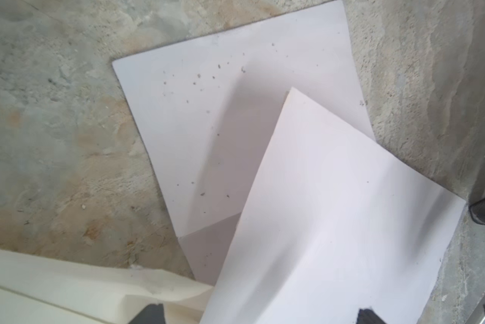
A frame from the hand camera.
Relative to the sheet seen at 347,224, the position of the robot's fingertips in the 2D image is lower.
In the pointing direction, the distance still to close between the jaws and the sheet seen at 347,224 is 6.1 cm.
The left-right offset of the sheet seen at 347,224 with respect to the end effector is 5.4 cm to the right.
